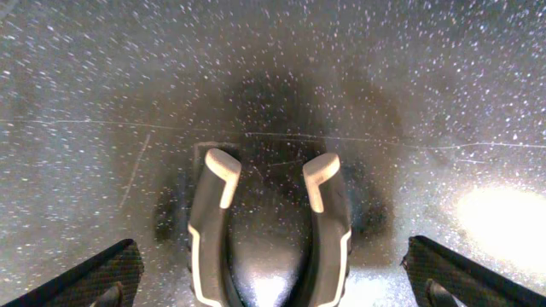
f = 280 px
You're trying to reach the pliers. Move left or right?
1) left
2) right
2
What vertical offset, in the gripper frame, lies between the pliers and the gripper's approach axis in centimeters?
Down by 1.0cm.
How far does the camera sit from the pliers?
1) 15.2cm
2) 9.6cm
2
